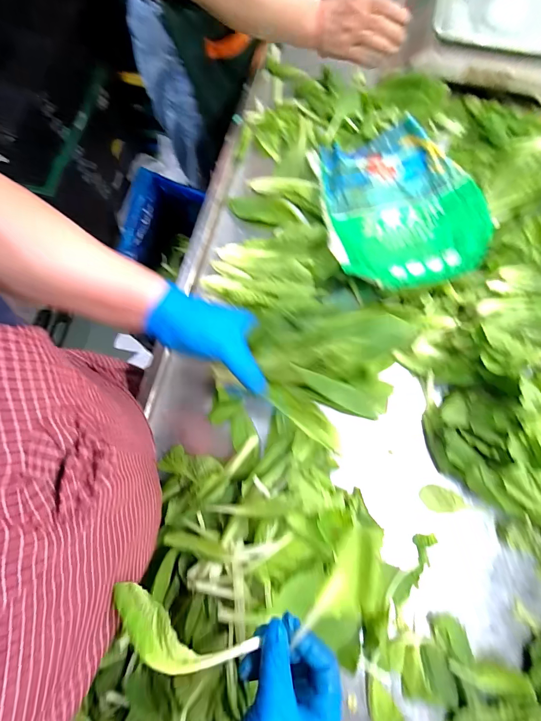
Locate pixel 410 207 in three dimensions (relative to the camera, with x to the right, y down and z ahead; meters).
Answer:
(0.228, -0.250, 0.554)

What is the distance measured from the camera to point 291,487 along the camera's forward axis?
0.43 metres

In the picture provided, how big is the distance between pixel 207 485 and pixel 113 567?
17.5 centimetres

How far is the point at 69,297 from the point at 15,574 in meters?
0.22

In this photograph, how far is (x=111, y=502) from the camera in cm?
28.4

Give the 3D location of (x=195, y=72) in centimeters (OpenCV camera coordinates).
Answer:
(-15.5, -59.4, 70.0)

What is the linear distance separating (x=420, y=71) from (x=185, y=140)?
532 mm

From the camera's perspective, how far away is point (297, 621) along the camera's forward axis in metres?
0.29

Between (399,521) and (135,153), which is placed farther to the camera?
(135,153)

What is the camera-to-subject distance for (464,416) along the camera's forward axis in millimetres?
486

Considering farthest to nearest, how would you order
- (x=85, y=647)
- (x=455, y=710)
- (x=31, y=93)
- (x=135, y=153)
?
(x=135, y=153), (x=31, y=93), (x=455, y=710), (x=85, y=647)

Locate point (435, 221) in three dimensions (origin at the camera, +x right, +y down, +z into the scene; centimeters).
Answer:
(26.7, -22.6, 55.1)

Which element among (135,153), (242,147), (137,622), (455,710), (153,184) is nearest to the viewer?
(137,622)

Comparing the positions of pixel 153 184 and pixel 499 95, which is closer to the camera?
pixel 499 95

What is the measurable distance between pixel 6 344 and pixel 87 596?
0.19m

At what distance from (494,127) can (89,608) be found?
890 millimetres

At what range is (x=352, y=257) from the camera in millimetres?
515

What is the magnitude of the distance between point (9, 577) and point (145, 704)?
0.32m

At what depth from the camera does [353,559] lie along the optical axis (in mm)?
291

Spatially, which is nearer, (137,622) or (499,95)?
(137,622)

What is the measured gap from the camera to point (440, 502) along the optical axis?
1.569 feet

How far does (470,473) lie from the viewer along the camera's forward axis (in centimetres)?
44.5

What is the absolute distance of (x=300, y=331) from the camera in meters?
0.31
